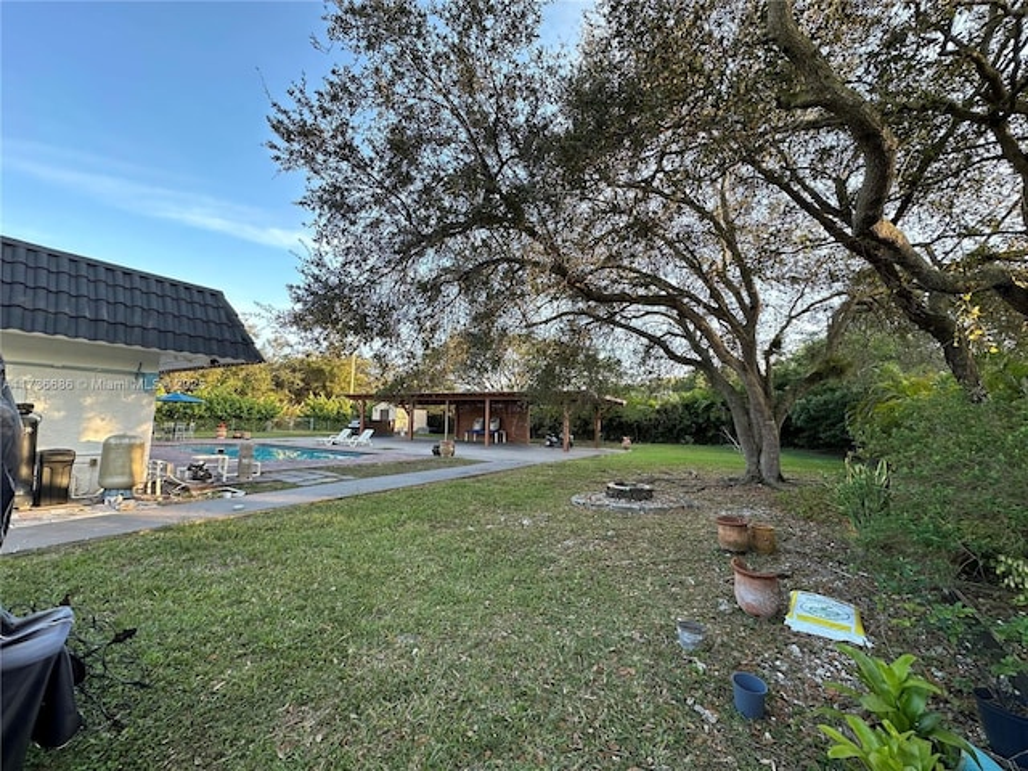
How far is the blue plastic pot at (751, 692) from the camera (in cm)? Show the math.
Endpoints: (749, 672), (749, 719)
Real size ≈ 25.1 cm
Size in pixels = 719 − 672 = 47 px
Focal length ≈ 460 px
Depth = focal length × real size ÷ size in pixels = 460 × 25.1 ÷ 47 = 245.7 cm
